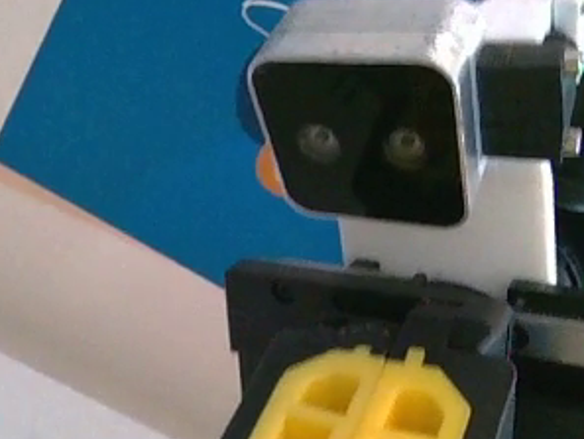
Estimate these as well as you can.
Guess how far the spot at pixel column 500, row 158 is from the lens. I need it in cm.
approximately 15.7 centimetres
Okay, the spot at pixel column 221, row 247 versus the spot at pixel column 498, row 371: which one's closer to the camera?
the spot at pixel column 498, row 371
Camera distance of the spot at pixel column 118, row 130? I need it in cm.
approximately 66.3 centimetres
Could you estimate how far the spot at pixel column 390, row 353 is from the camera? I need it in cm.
approximately 15.5 centimetres
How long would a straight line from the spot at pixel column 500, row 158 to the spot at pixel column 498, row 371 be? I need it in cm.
approximately 4.2 centimetres
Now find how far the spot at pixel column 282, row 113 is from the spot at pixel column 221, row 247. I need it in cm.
approximately 54.8 centimetres
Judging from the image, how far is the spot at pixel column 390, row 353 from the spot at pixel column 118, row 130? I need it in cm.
approximately 54.4 centimetres
